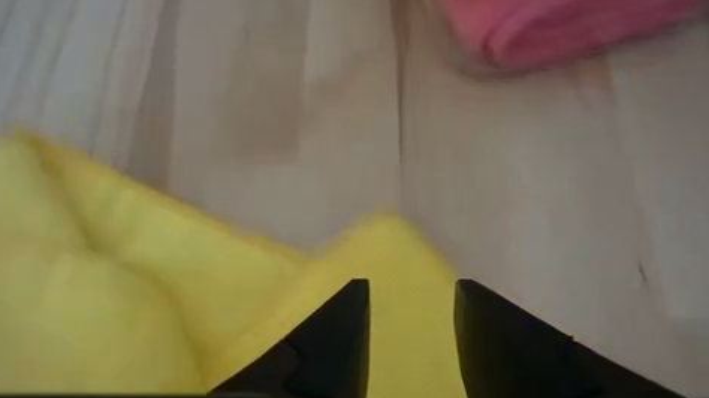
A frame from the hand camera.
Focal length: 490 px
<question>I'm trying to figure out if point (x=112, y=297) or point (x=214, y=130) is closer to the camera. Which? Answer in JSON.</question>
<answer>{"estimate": "point (x=112, y=297)"}</answer>
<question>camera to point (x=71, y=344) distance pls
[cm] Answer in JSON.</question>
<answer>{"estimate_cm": 19.0}</answer>
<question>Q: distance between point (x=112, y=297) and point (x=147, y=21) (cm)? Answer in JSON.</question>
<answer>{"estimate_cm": 17.6}</answer>
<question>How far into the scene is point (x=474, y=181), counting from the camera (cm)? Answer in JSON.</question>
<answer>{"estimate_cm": 20.0}</answer>
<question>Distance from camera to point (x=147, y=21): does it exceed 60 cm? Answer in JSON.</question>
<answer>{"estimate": false}</answer>
